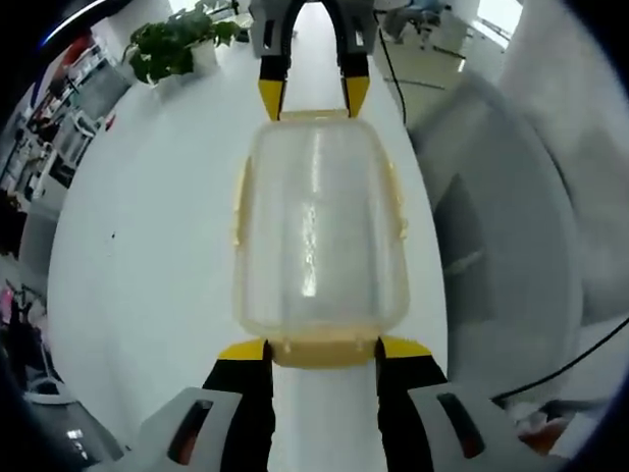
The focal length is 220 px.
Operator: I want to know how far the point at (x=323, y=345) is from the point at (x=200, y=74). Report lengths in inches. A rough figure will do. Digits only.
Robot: 31
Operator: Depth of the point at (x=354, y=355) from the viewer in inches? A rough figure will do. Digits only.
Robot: 4
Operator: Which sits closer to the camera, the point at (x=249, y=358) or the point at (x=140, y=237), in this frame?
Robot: point at (x=249, y=358)
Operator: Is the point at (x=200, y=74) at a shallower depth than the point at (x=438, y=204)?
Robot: no
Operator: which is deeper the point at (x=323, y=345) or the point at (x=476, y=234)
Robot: point at (x=476, y=234)
